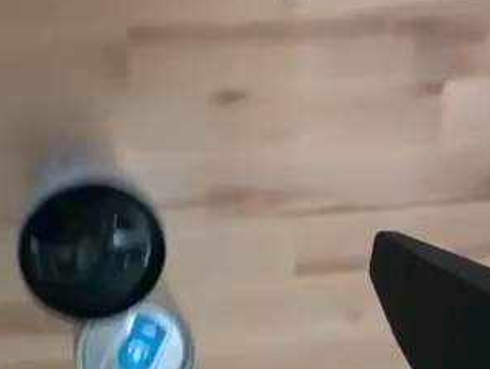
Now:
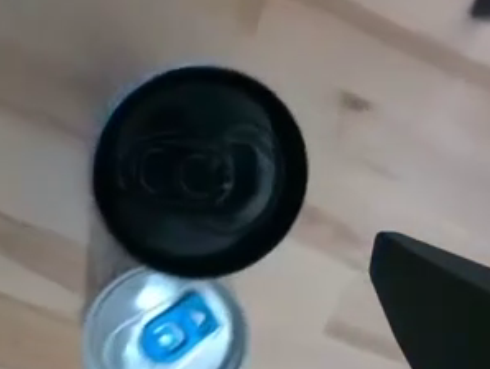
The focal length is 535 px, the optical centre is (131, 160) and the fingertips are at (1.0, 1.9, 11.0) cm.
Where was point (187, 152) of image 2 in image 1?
[81, 240]
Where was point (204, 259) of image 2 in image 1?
[130, 293]
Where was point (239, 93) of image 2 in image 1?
[103, 195]
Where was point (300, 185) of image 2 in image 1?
[158, 227]
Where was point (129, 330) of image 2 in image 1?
[111, 359]
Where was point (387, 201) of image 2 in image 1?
[298, 156]
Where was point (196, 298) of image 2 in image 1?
[143, 317]
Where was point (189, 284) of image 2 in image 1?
[133, 310]
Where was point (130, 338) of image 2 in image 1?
[114, 364]
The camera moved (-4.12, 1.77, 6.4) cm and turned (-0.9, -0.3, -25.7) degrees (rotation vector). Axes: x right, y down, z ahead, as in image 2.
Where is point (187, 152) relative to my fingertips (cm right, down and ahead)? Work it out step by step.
In image 1: (81, 240)
Lens distortion: small
With the camera's turn undone = (81, 240) rotated by (0.9, 0.3, 25.7) degrees = (56, 203)
Disparity in x = 56 - 187 = -131 px
Pixels from centre = 56 - 131 = -75 px
Depth = (focal length × move right - pixels from centre × move ahead) / disparity = (535 × (-4.12) - (-75) × 6.4) / (-131) = (-2204.2 - (-480)) / (-131) = -1724.2 / (-131) = 13.2 cm
Right of the camera = (x - centre x) × depth / focal length = (187 - 131) × 13.2 / 535 = 1.4 cm
Down from the camera = (y - centre y) × depth / focal length = (152 - 160) × 13.2 / 535 = -0.2 cm
From the fingertips = (right, down, depth) - fingertips = (1.4, -0.2, 13.2) - (1.0, 1.9, 11.0) = (0.4, -2.1, 2.2) cm
Between the fingers? no
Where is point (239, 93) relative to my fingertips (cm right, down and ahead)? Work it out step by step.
In image 1: (103, 195)
Lens distortion: small
With the camera's turn undone = (103, 195) rotated by (0.9, 0.3, 25.7) degrees = (95, 172)
Disparity in x = 95 - 239 = -144 px
Pixels from centre = 95 - 131 = -36 px
Depth = (focal length × move right - pixels from centre × move ahead) / disparity = (535 × (-4.12) - (-36) × 6.4) / (-144) = (-2204.2 - (-230.4)) / (-144) = -1973.8 / (-144) = 13.7 cm
Right of the camera = (x - centre x) × depth / focal length = (239 - 131) × 13.7 / 535 = 2.8 cm
Down from the camera = (y - centre y) × depth / focal length = (93 - 160) × 13.7 / 535 = -1.7 cm
From the fingertips = (right, down, depth) - fingertips = (2.8, -1.7, 13.7) - (1.0, 1.9, 11.0) = (1.8, -3.6, 2.7) cm
Between the fingers? no
